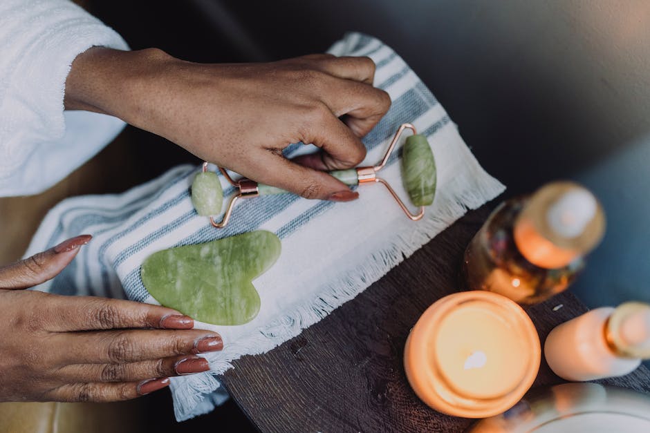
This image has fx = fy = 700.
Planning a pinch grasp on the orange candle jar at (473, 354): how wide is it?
71 millimetres
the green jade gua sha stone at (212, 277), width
49 millimetres
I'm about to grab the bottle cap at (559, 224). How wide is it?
42 millimetres
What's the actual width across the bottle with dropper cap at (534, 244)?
51 millimetres
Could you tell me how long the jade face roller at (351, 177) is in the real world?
150 millimetres
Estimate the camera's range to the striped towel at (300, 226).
432 millimetres
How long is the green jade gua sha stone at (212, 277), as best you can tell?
80 millimetres
